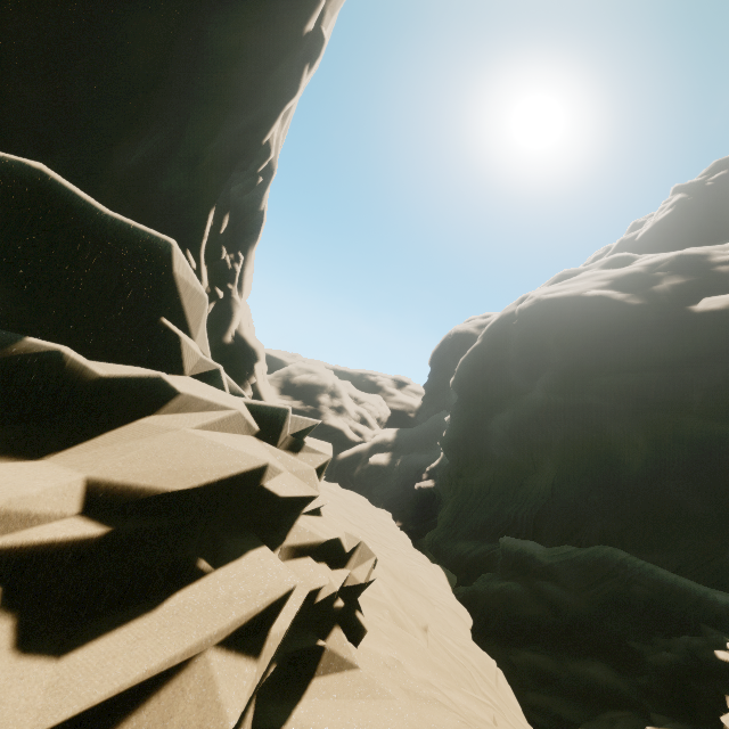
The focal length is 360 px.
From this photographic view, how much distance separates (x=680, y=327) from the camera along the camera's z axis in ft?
80.7

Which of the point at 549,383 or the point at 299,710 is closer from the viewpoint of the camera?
the point at 299,710

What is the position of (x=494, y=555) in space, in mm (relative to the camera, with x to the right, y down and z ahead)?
(9940, 14542, 27781)

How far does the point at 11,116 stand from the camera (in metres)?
8.98

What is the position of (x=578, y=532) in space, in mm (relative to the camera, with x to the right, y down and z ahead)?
(13852, 10897, 23641)

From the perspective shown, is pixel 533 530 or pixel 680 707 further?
pixel 533 530

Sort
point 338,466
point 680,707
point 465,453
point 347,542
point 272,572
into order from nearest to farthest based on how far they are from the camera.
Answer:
1. point 272,572
2. point 347,542
3. point 680,707
4. point 465,453
5. point 338,466

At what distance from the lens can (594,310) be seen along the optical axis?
30.9 meters

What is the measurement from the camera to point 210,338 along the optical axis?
21.6m

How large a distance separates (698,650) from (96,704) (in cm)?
1583

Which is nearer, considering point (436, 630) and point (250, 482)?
point (250, 482)

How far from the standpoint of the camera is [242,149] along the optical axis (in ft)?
46.5

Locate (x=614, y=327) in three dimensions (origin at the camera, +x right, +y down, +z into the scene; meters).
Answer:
(19.47, -2.88, 28.39)

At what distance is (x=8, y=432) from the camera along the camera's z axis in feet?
6.44

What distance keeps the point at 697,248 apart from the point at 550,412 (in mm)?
20958

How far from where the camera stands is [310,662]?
11.0 ft

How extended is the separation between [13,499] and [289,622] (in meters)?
1.85

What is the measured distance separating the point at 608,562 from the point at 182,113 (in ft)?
84.5

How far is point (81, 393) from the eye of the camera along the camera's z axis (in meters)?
2.25

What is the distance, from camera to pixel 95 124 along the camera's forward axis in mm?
9977

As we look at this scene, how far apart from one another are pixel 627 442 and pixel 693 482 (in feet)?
17.9

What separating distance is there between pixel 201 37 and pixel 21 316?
12133mm

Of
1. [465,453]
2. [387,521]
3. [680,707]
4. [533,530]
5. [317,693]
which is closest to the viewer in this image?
[317,693]
